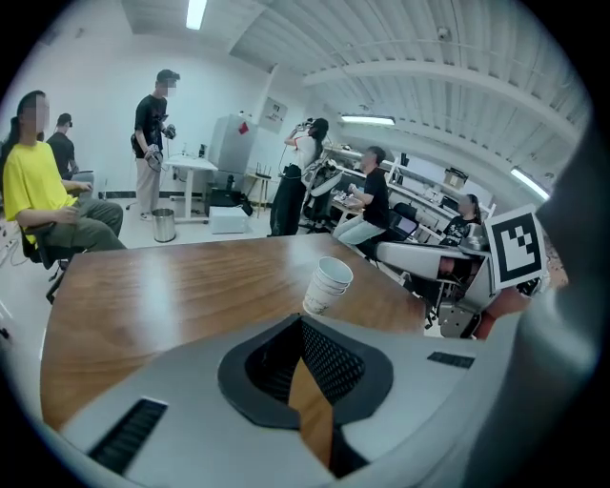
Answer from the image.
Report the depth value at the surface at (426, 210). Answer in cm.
about 300.7 centimetres
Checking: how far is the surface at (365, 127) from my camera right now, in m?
about 2.991 metres
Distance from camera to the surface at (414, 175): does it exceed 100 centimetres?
yes
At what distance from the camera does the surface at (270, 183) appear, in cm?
about 281.3 centimetres
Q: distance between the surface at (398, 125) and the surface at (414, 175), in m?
about 1.199 metres
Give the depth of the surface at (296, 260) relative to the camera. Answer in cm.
about 46.0 centimetres
